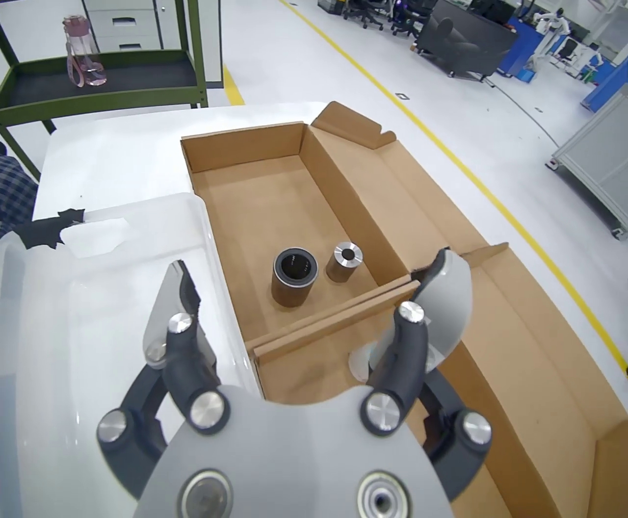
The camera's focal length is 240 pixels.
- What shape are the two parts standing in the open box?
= They are short, upright cylinders with round openings in their tops.
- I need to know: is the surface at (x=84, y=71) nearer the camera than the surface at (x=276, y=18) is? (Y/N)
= Y
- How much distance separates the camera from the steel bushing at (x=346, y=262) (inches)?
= 12.0
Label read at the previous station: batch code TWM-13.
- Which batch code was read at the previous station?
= TWM-13
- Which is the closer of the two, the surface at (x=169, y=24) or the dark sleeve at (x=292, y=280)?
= dark sleeve at (x=292, y=280)
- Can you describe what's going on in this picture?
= A gripper with two dark-jointed fingers reaches over an open box and a translucent white bin on a white table. Two cylindrical parts stand in the box, and behind the table are a green cart, a pale floor with a yellow line, and office chairs and equipment.
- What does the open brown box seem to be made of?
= It seems to be made of cardboard.
